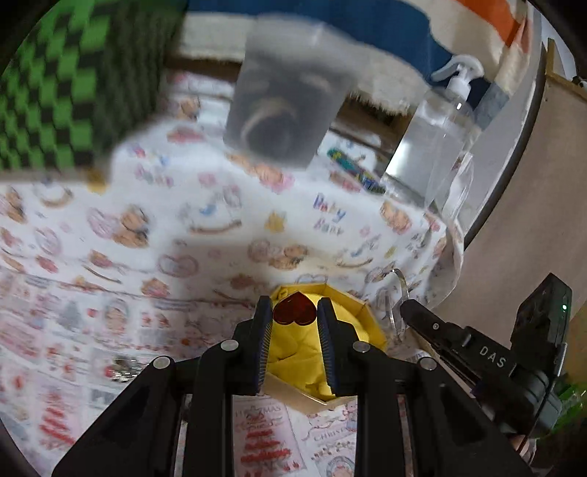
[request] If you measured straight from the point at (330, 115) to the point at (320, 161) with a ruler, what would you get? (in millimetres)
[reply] Somewhere around 62 mm.
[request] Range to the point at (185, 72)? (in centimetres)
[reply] The camera is 15.1 cm from the point at (185, 72).
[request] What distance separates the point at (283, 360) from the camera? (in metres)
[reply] Roughly 0.161 m from the viewpoint.
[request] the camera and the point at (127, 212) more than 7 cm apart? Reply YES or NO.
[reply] YES
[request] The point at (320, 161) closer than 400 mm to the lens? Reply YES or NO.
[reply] YES
